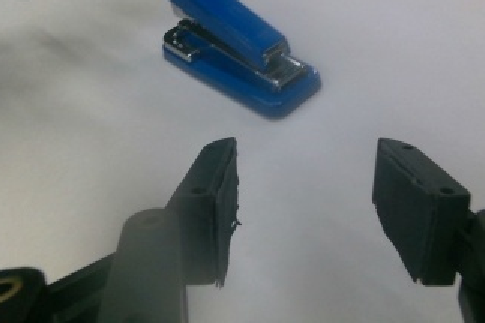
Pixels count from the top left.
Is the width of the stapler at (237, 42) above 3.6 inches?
no
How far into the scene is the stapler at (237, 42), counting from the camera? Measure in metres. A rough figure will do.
0.20
